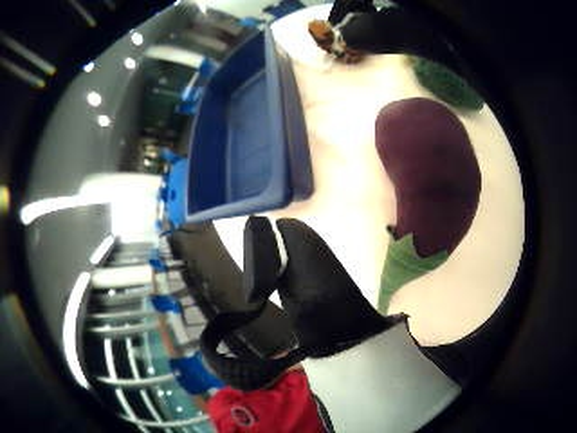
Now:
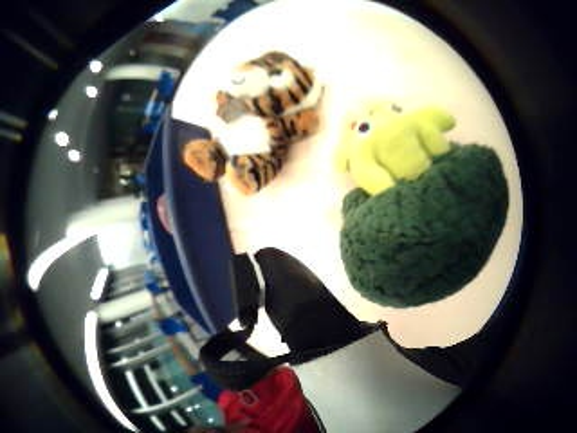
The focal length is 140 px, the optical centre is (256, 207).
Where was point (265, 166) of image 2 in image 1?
moved
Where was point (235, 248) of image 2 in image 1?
[307, 124]
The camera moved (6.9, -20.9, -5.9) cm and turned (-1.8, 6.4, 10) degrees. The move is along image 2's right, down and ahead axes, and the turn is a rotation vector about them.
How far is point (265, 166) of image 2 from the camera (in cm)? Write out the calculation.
Same point in image 1: it moved, so can't triangulate
Depth ≈ 12.2 cm
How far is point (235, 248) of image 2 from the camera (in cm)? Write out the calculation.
Same point in image 1: (307, 124)
Lens distortion: too large to triangulate
Depth ≈ 23.9 cm
